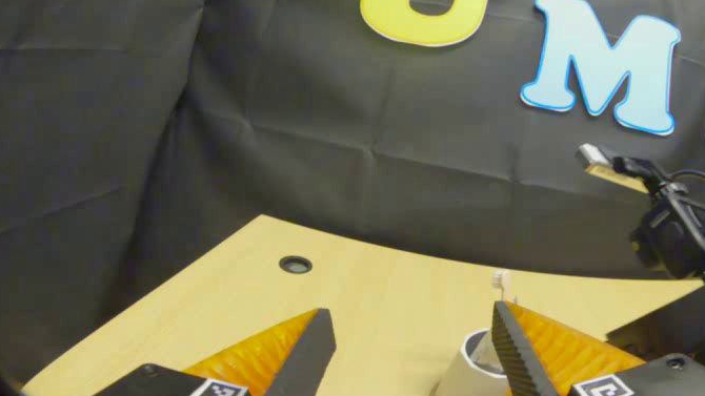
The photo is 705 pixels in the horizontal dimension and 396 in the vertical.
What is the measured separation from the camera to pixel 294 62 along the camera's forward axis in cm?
82.0

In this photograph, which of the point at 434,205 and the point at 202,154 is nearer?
the point at 434,205

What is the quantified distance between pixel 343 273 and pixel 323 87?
0.512 meters

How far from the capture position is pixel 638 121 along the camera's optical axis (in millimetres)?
589

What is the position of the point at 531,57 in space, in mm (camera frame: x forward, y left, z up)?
(640, -412, 371)

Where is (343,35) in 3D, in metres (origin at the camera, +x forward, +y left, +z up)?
(0.754, 0.037, 0.458)

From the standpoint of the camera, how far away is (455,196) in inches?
31.10

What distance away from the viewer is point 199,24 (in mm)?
895

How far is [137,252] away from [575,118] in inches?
55.55

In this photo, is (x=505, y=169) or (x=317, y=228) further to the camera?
(x=317, y=228)

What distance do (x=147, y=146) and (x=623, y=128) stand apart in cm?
132.8

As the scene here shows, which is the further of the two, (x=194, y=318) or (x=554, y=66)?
(x=554, y=66)

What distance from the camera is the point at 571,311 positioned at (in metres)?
0.530

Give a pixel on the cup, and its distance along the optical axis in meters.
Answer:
(466, 380), 0.296 meters

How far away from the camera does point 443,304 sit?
0.567 m

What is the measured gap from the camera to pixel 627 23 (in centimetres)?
52.0

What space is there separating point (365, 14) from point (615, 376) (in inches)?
35.19

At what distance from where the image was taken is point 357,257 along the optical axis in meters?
0.707
